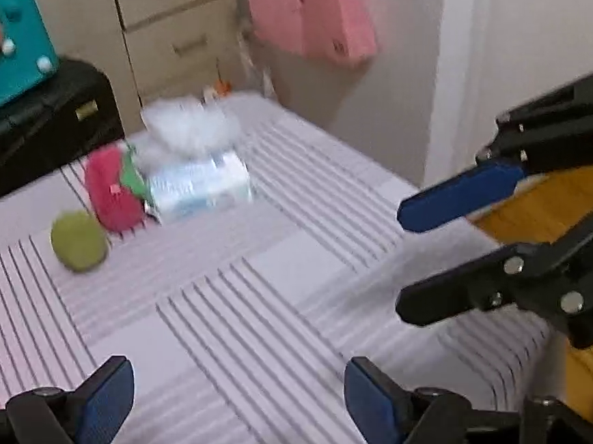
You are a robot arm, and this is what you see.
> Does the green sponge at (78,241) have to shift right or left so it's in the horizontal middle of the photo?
right
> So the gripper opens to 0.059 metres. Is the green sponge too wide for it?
no
